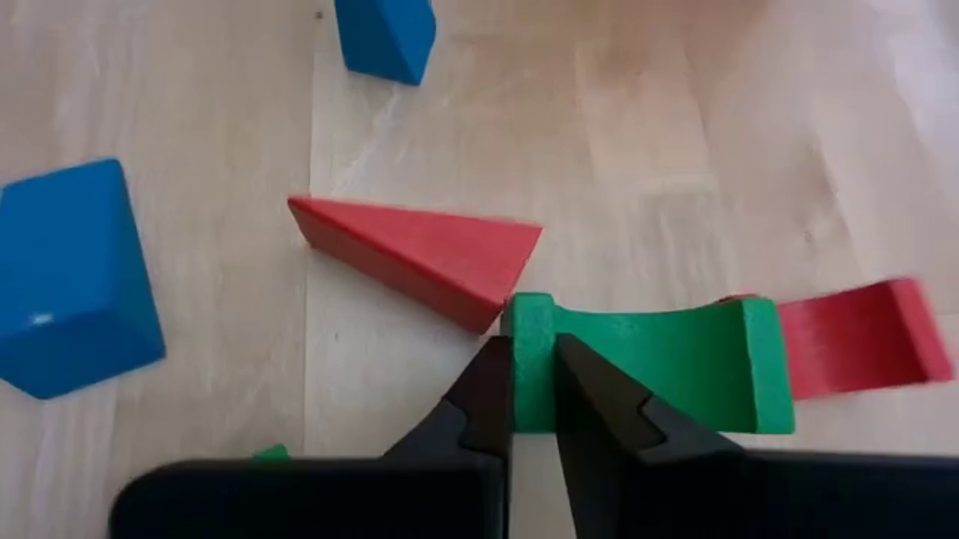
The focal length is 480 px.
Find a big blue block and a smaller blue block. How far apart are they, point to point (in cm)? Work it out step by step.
Big blue block: pixel (75, 285), depth ≈ 11.2 cm
Smaller blue block: pixel (387, 35), depth ≈ 14.9 cm
Gap across the image ≈ 10.1 cm
Depth gap = 14.9 - 11.2 = 3.7 cm
Straight-line distance = sqrt(gap across the image^2 + depth gap^2) = sqrt(10.1^2 + 3.7^2) = 10.8 cm
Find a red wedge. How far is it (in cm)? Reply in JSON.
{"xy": [420, 258], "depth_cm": 11.8}
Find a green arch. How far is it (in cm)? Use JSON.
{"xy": [658, 364], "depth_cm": 11.7}
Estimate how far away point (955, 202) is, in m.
0.18
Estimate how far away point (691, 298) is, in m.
0.16
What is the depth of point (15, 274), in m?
0.11
